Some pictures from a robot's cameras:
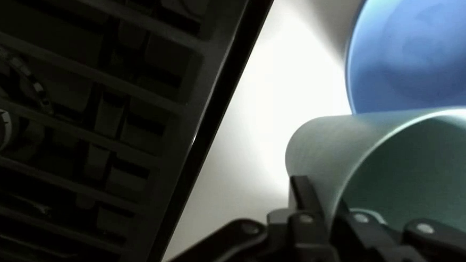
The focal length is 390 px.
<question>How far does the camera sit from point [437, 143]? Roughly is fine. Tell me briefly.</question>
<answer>Close to 19 cm.</answer>
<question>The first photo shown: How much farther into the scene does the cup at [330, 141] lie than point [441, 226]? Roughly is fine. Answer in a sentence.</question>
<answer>My estimate is 6 cm.</answer>
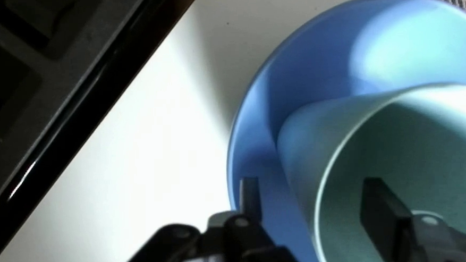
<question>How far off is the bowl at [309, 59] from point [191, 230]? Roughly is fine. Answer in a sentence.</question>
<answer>My estimate is 14 cm.</answer>
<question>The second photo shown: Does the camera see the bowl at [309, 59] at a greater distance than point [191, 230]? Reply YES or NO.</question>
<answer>YES.</answer>
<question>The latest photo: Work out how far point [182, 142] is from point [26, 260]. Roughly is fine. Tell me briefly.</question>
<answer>About 13 cm.</answer>
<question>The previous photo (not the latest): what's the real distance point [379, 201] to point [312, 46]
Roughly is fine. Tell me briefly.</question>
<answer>Around 14 cm.</answer>
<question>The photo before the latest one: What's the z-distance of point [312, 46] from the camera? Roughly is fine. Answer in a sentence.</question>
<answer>I'd estimate 31 cm.</answer>
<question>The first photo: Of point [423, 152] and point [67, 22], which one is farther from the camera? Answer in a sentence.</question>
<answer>Point [67, 22] sits farther back.</answer>
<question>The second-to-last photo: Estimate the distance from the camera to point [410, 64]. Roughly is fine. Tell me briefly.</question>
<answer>Around 31 cm.</answer>
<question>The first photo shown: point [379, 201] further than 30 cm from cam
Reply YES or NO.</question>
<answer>NO.</answer>
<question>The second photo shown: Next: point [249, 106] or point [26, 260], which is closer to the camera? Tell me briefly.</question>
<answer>Point [249, 106], it seems.</answer>
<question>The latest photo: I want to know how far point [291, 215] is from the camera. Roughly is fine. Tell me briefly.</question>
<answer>Maybe 26 cm.</answer>
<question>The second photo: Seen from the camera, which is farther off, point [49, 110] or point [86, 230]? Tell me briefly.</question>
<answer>Farther: point [86, 230]</answer>
